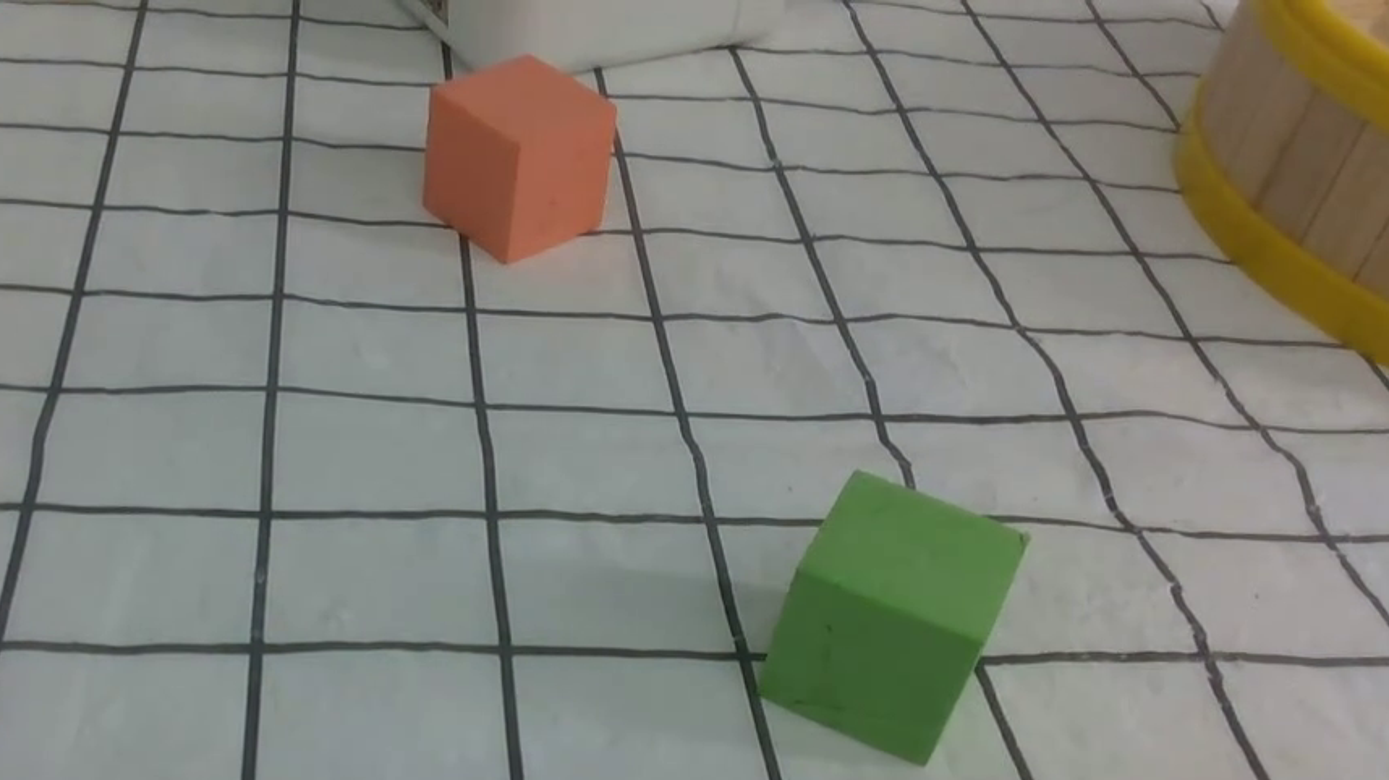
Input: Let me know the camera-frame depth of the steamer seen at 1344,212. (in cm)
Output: Approximately 39.4 centimetres.
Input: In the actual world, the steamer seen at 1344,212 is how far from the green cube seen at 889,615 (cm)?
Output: approx 23.2 centimetres
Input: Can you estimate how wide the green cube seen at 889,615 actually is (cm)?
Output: It measures about 3.5 centimetres.
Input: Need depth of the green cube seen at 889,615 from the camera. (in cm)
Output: Looks like 26.2 centimetres.
